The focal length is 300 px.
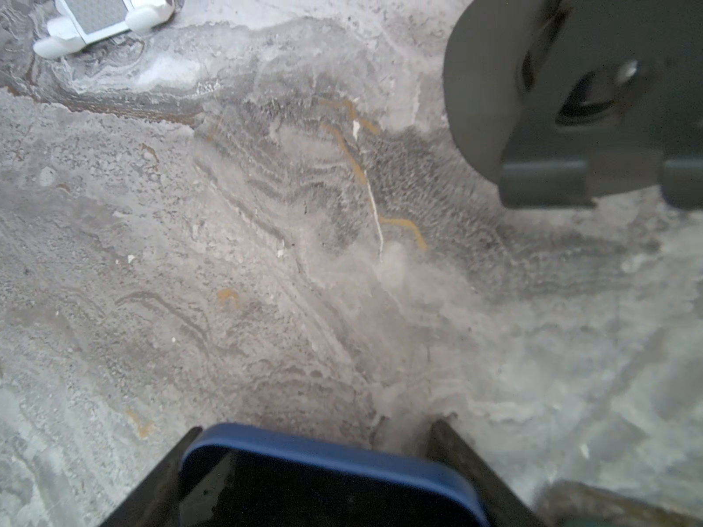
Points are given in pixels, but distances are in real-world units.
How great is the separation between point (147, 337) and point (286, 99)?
0.367 ft

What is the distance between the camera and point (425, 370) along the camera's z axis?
0.103 metres

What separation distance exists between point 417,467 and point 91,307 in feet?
0.480

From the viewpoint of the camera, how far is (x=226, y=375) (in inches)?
4.35

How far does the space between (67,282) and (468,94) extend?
7.45 inches

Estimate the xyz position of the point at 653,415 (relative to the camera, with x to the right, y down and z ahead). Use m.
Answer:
(0.086, 0.041, 0.095)

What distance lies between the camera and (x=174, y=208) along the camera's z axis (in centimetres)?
12.4

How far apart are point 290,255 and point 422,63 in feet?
0.282

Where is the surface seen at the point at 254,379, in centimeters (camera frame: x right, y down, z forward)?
(-3.8, 4.2, 10.9)

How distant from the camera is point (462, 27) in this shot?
119mm

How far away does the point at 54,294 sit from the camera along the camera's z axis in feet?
0.412

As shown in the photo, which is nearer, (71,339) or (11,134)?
(71,339)

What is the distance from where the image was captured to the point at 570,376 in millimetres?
99

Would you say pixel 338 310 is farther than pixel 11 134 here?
No

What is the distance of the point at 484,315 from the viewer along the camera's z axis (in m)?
0.104

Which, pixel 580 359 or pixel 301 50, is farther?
pixel 301 50

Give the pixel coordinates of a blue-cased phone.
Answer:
(313, 483)

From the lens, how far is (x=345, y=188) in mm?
116
